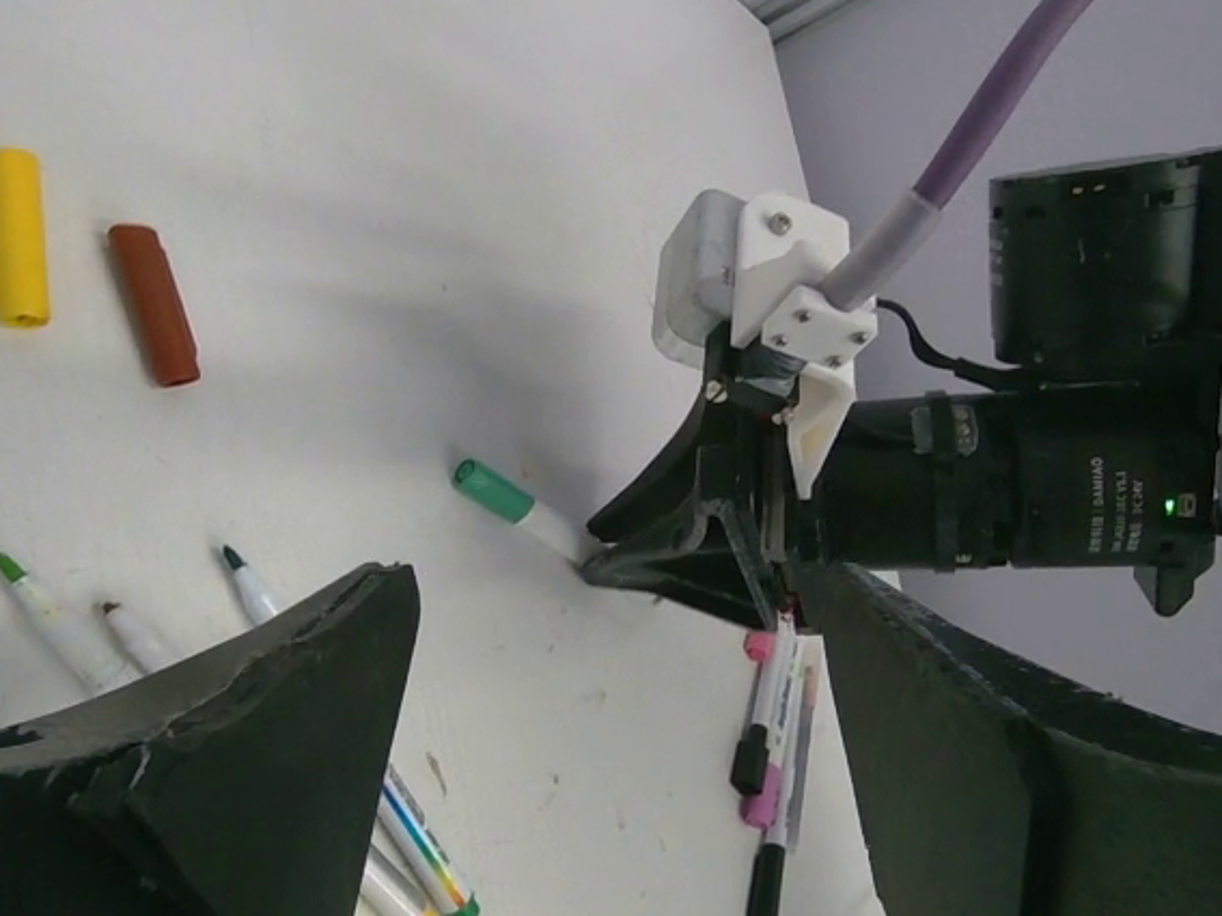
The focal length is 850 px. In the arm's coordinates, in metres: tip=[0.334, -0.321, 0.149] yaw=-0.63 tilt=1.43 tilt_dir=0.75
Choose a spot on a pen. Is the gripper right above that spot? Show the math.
Pen: pixel (401, 817)
Spot straight below the gripper: (217, 675)
Offset right in the picture ≈ 0.060 m
Offset up in the picture ≈ -0.031 m
Picture right, in the arm's axes = (cos(yaw), sin(yaw)) = (cos(-0.63), sin(-0.63)) = (0.808, -0.589)
Picture up, in the arm's axes = (-sin(yaw), cos(yaw)) = (0.589, 0.808)
Move = offset right × picture right + offset up × picture up = 0.060 × (0.808, -0.589) + (-0.031) × (0.589, 0.808) = (0.030, -0.060) m
New position = tip + move = (0.334, -0.321) + (0.030, -0.060) = (0.364, -0.381) m
Length of the move = √(0.030² + (-0.060)²) = 0.067 m
Lined up (within 0.02 m)? 0.067 ≥ 0.02, so no
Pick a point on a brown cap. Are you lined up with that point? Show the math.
Brown cap: pixel (151, 289)
Spot straight below the gripper: (217, 675)
Offset right in the picture ≈ -0.047 m
Offset up in the picture ≈ 0.090 m
Picture right, in the arm's axes = (cos(yaw), sin(yaw)) = (cos(-0.63), sin(-0.63)) = (0.808, -0.589)
Picture up, in the arm's axes = (-sin(yaw), cos(yaw)) = (0.589, 0.808)
Move = offset right × picture right + offset up × picture up = -0.047 × (0.808, -0.589) + 0.090 × (0.589, 0.808) = (0.015, 0.100) m
New position = tip + move = (0.334, -0.321) + (0.015, 0.100) = (0.349, -0.221) m
Length of the move = √(0.015² + 0.100²) = 0.101 m
Lined up (within 0.02 m)? 0.101 ≥ 0.02, so no
